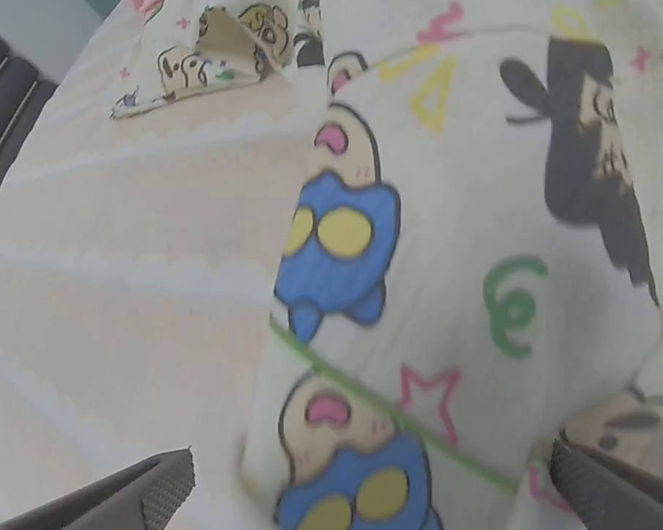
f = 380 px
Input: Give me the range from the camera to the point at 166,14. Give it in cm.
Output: 20.0 cm.
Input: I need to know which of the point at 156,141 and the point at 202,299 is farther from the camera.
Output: The point at 156,141.
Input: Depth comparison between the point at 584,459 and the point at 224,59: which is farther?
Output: The point at 224,59.
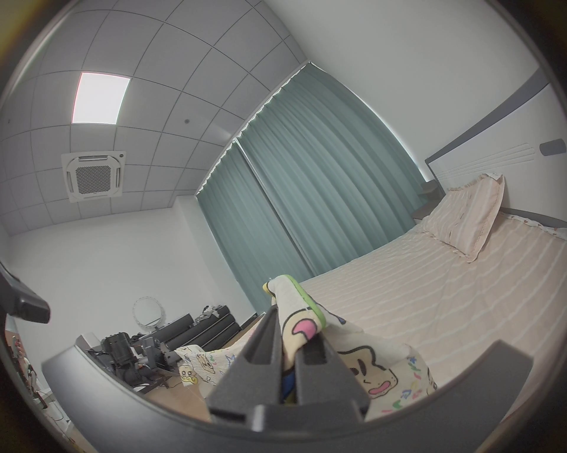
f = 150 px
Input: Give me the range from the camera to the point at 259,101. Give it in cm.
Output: 188.7 cm.
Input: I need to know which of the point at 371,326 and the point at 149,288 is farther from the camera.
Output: The point at 149,288.
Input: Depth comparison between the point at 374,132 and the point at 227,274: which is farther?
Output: The point at 227,274.
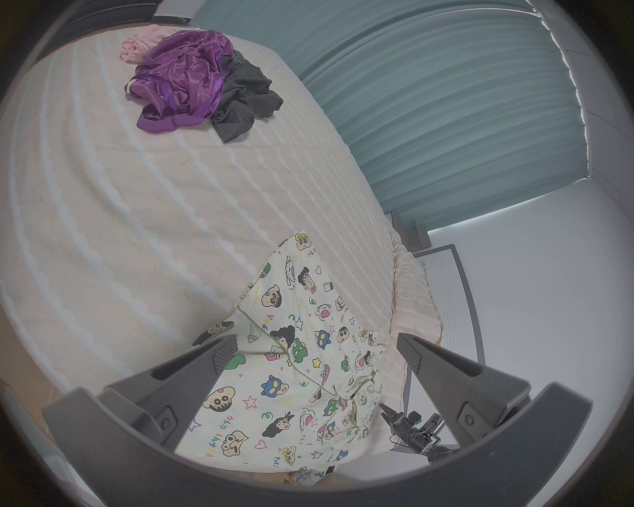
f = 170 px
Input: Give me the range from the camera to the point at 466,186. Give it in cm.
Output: 112.9 cm.
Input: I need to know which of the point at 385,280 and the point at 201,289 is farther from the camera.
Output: The point at 385,280.
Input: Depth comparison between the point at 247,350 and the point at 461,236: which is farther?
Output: The point at 461,236.
